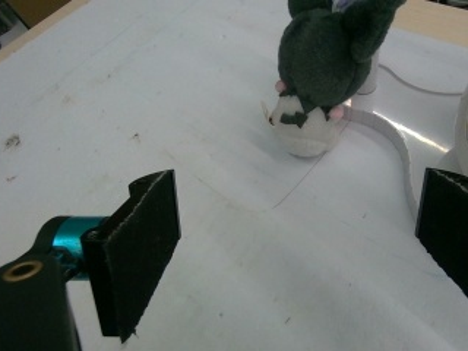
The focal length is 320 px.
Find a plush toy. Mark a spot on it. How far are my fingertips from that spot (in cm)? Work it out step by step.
Where the fingertips would meet: pixel (289, 199), depth ≈ 11.2 cm
Plush toy: pixel (337, 29), depth ≈ 18.5 cm
Forward = object depth − fingertip depth = 18.5 − 11.2 = 7.3 cm
Right of the fingertips ≈ 3.4 cm
Down from the fingertips ≈ -9.4 cm
Total distance = √(forward² + right² + down²) = √(7.3² + 3.4² + (-9.4)²) = 12.4 cm
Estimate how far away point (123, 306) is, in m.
0.070
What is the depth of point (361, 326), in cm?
18.9
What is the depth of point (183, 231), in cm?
24.6
